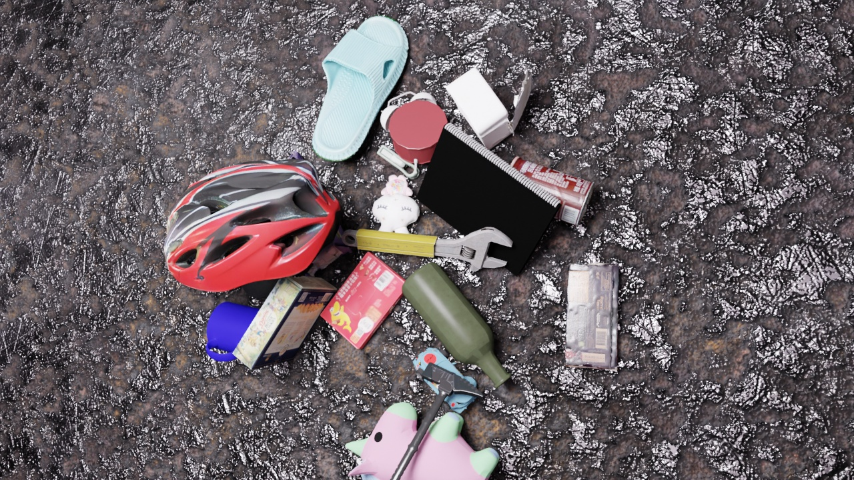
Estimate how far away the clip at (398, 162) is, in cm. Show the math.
Opposite edges: (376, 152), (419, 172)
Actual size parallel to the image plane ≈ 7.7 cm
Apparent size = √((419 − 376)² + (172 − 152)²) = 47 px
Focal length ≈ 610 px
Depth = focal length × actual size / apparent size = 610 × 7.7 / 47 = 99.9 cm
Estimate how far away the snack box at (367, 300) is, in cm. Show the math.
Opposite edges: (389, 267), (339, 333)
Actual size parallel to the image plane ≈ 13.5 cm
Apparent size = √((389 − 339)² + (333 − 267)²) = 83 px
Depth = focal length × actual size / apparent size = 610 × 13.5 / 83 = 99.2 cm
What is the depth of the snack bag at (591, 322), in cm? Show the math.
Opposite edges: (592, 263), (591, 367)
Actual size parallel to the image plane ≈ 15.1 cm
Apparent size = √((592 − 591)² + (367 − 263)²) = 104 px
Depth = focal length × actual size / apparent size = 610 × 15.1 / 104 = 88.6 cm
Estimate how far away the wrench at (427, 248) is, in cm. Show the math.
Opposite edges: (343, 242), (512, 240)
Actual size parallel to the image plane ≈ 26.0 cm
Apparent size = √((512 − 343)² + (242 − 240)²) = 169 px
Depth = focal length × actual size / apparent size = 610 × 26.0 / 169 = 93.8 cm
